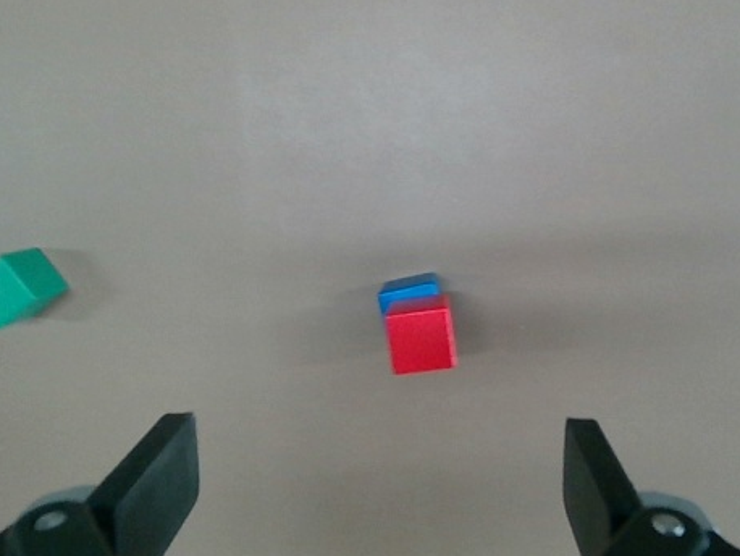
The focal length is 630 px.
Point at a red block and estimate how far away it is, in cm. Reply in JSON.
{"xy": [420, 336], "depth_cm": 47.8}
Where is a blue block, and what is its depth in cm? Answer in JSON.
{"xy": [425, 285], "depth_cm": 53.4}
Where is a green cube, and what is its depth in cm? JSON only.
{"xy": [23, 282], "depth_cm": 53.9}
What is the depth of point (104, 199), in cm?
58.0
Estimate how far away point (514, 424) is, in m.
0.58
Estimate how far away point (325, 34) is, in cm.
56.3
